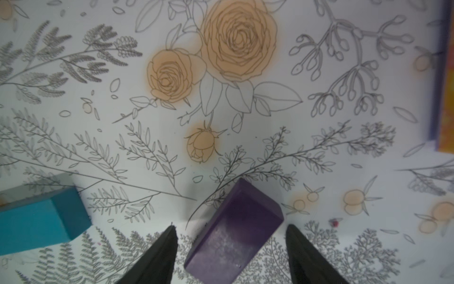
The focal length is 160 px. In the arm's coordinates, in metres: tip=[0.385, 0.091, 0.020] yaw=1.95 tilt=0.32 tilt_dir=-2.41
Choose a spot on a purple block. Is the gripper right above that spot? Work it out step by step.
Purple block: at (248, 217)
Spot straight below the gripper: (230, 233)
Offset right in the picture ≈ 0.011 m
Offset up in the picture ≈ 0.017 m
Picture right, in the arm's axes = (cos(yaw), sin(yaw)) = (cos(1.95), sin(1.95)) = (-0.370, 0.929)
Picture up, in the arm's axes = (-sin(yaw), cos(yaw)) = (-0.929, -0.370)
Move = offset right * picture right + offset up * picture up = 0.011 * (-0.370, 0.929) + 0.017 * (-0.929, -0.370) = (-0.020, 0.004) m
Goal = tip + move = (0.385, 0.091) + (-0.020, 0.004) = (0.365, 0.095) m
Distance to move = sqrt((-0.020)^2 + 0.004^2) = 0.02040 m
Lined up (within 0.02 m)? 0.02040 >= 0.02, so no
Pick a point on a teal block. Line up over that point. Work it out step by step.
Teal block: at (45, 220)
Spot straight below the gripper: (230, 233)
Offset right in the picture ≈ -0.116 m
Offset up in the picture ≈ 0.004 m
Picture right, in the arm's axes = (cos(yaw), sin(yaw)) = (cos(1.95), sin(1.95)) = (-0.370, 0.929)
Picture up, in the arm's axes = (-sin(yaw), cos(yaw)) = (-0.929, -0.370)
Move = offset right * picture right + offset up * picture up = -0.116 * (-0.370, 0.929) + 0.004 * (-0.929, -0.370) = (0.039, -0.109) m
Goal = tip + move = (0.385, 0.091) + (0.039, -0.109) = (0.424, -0.018) m
Distance to move = sqrt(0.039^2 + (-0.109)^2) = 0.116 m
Lined up already (within 0.02 m)? 0.116 >= 0.02, so no
